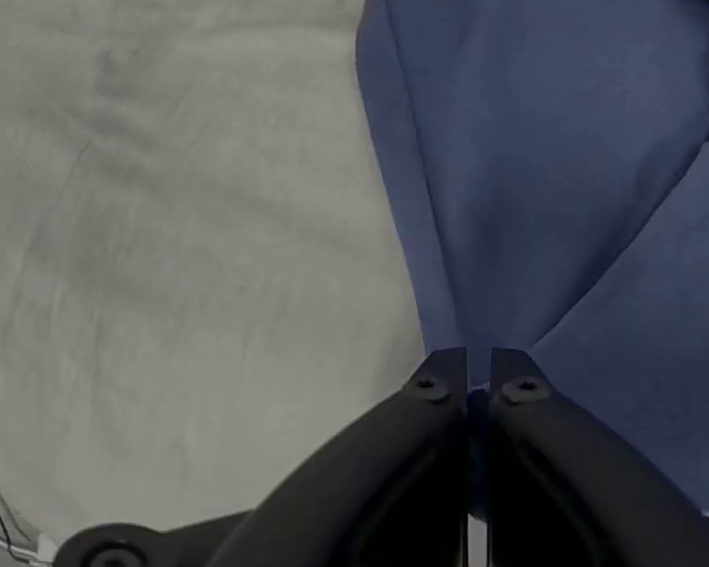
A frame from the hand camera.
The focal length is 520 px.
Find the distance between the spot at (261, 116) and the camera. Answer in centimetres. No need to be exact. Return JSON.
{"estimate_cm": 20}
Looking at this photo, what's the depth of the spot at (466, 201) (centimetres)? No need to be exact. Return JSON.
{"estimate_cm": 17}
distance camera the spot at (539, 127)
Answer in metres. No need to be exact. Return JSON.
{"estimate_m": 0.17}
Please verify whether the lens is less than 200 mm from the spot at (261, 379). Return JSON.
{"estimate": true}
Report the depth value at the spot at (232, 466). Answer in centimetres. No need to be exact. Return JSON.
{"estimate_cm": 16}
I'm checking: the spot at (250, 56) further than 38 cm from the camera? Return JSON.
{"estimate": false}
